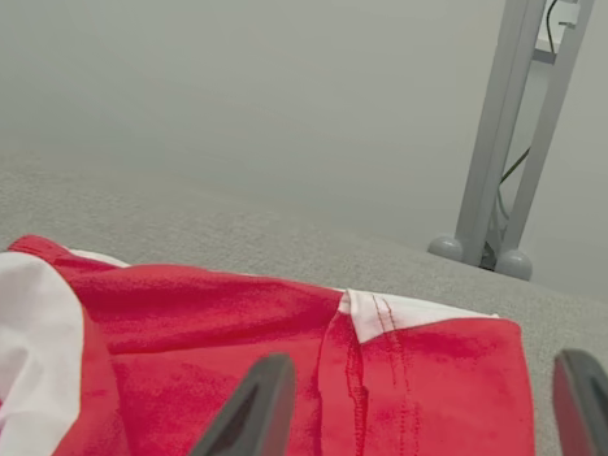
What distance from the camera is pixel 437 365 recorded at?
252 mm

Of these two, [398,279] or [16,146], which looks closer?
[398,279]

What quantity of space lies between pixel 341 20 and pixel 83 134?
0.345 m

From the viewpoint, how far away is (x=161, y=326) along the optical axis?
26.4cm

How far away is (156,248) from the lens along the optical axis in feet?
1.152

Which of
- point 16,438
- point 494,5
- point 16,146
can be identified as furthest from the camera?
point 494,5

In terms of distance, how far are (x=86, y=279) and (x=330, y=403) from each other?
4.14 inches

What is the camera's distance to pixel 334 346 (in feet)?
0.860

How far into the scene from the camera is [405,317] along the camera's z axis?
0.887ft

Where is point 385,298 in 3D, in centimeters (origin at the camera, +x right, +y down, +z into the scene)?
(3.6, 3.1, 28.3)

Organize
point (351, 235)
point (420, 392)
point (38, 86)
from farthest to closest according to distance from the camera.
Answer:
point (38, 86) > point (351, 235) > point (420, 392)

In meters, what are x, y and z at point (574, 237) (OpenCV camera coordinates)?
(0.285, 0.009, 0.644)

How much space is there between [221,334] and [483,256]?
1.611ft

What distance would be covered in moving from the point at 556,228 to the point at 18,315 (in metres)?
0.565

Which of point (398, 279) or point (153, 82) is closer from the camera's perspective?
point (398, 279)

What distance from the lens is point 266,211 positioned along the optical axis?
16.74 inches

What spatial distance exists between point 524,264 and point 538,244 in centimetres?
2.7

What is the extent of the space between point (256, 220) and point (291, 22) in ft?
1.015

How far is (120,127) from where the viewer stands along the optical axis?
2.544 ft

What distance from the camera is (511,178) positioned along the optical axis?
2.123 feet

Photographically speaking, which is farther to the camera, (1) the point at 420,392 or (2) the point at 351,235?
(2) the point at 351,235

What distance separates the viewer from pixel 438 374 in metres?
0.246

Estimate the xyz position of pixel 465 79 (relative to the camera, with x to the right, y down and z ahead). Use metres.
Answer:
(0.155, -0.142, 0.610)
